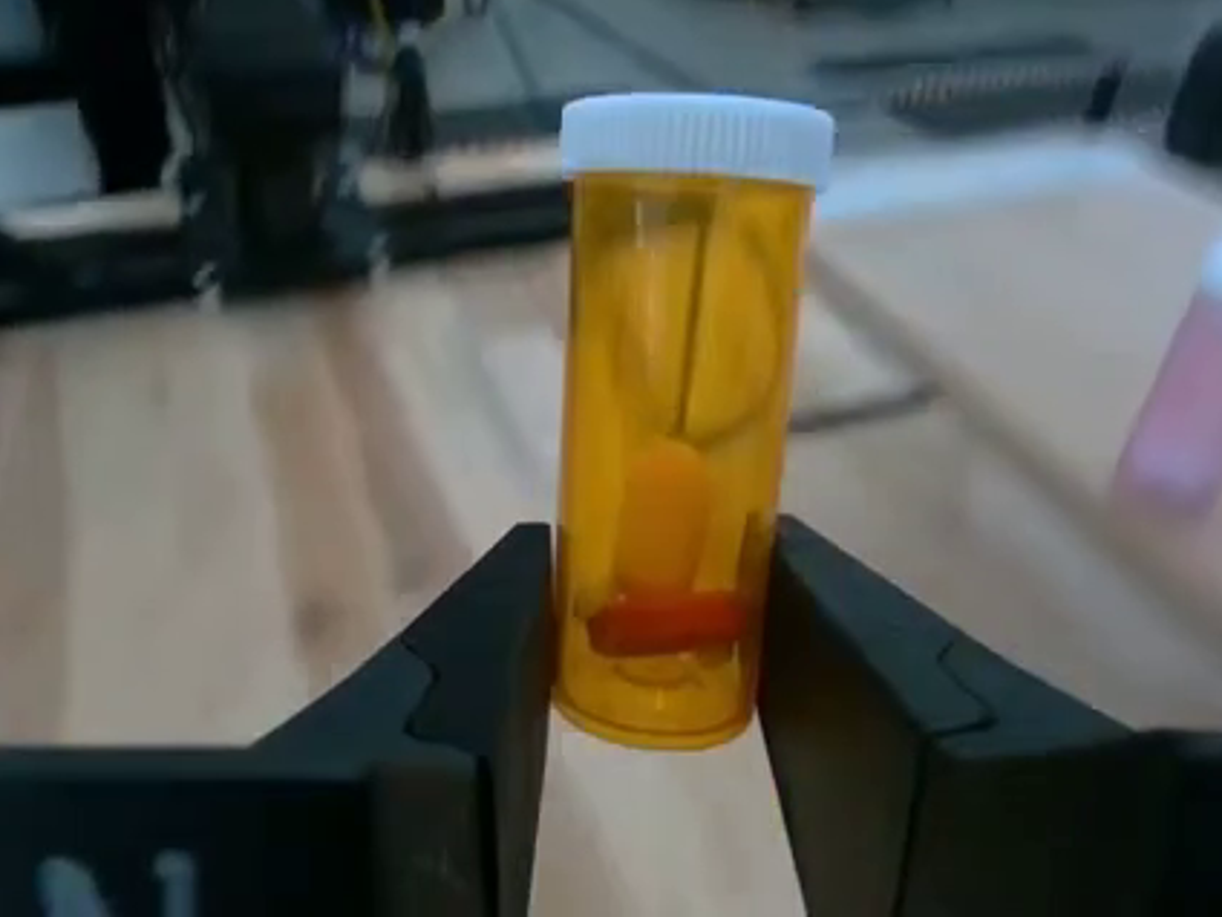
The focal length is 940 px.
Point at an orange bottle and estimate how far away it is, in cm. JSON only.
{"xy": [687, 419], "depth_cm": 9.1}
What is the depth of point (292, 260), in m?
0.595
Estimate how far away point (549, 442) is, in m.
0.482
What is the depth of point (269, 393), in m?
0.514
